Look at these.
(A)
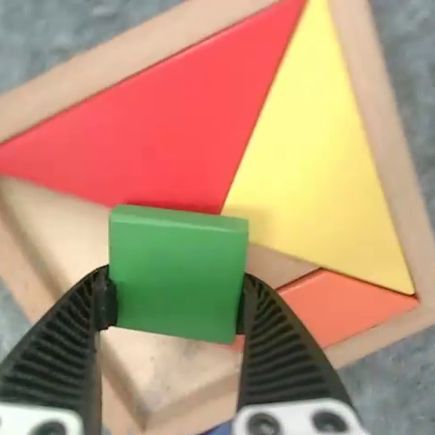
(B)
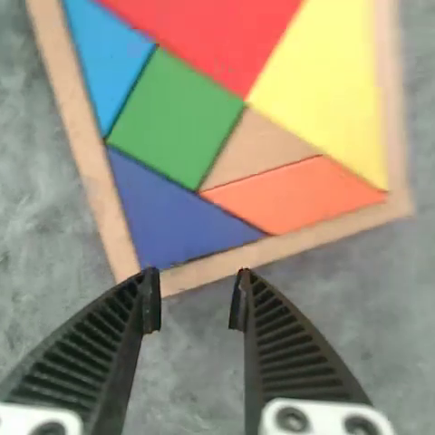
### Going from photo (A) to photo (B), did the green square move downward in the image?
no

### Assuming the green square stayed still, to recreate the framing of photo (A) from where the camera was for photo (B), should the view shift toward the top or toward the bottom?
toward the top

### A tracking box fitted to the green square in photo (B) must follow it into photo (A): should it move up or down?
down

